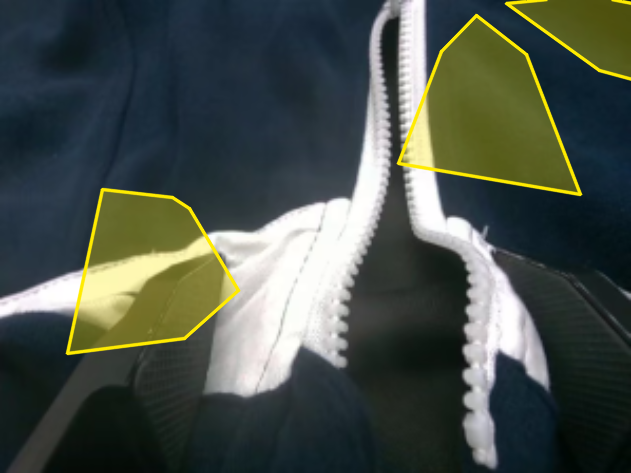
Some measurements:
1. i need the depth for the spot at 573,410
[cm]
Close to 7.0 centimeters.
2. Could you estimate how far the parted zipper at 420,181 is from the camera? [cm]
10.7 centimeters from the camera.
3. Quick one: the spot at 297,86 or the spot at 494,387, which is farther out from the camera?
I'd go with the spot at 297,86.
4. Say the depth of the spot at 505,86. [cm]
It's about 12.1 centimeters away.
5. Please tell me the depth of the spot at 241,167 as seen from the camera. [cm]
Roughly 12.7 centimeters from the viewpoint.
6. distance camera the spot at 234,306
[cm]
Its depth is about 9.8 centimeters.
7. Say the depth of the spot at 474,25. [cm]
It's about 13.0 centimeters away.
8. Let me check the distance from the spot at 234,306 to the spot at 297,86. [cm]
Around 8.1 centimeters, point to point.
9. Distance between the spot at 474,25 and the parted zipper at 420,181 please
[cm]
About 6.6 centimeters, straight-line.
